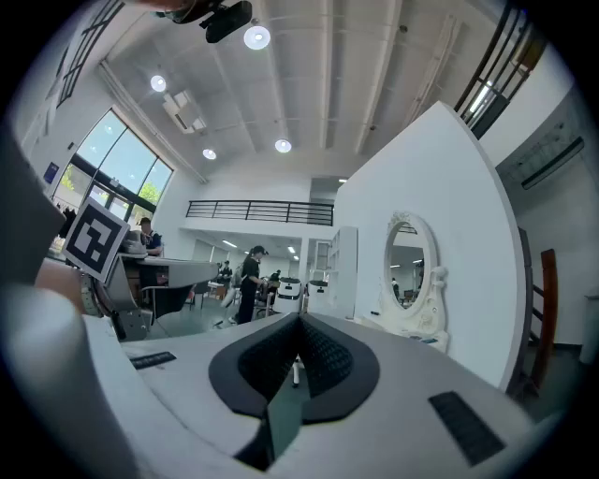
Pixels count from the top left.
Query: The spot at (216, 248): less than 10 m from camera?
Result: yes
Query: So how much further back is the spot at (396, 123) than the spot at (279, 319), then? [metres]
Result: 3.33 m
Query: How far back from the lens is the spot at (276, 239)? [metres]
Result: 4.70 m
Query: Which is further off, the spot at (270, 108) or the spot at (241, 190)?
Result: the spot at (241, 190)
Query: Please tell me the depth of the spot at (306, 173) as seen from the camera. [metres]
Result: 5.17 m
